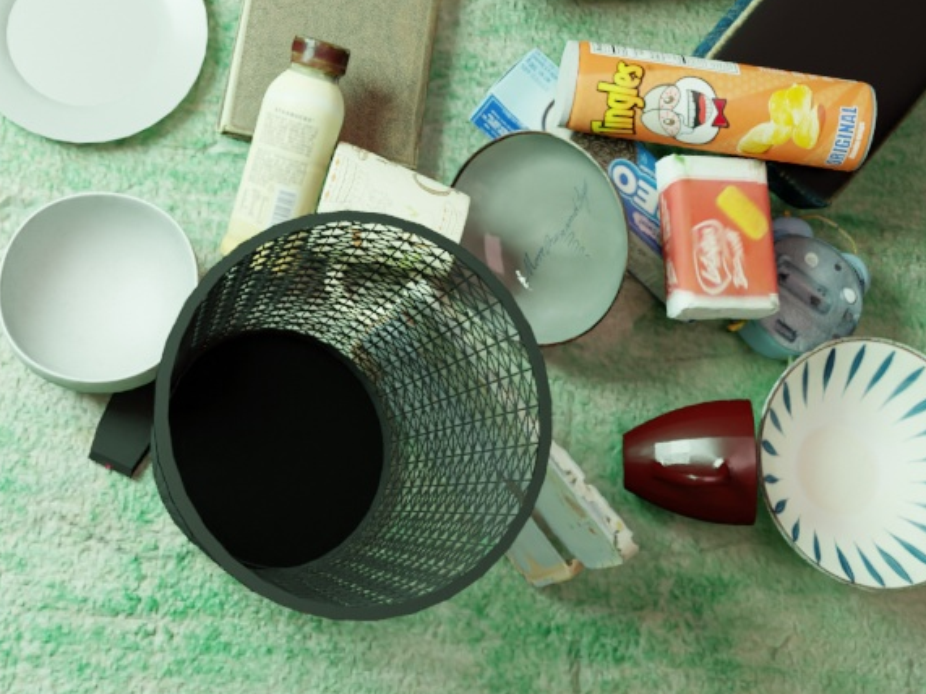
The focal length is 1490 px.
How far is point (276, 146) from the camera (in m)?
0.99
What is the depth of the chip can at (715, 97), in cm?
103.6
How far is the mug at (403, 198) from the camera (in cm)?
103.3
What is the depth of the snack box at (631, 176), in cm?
108.8
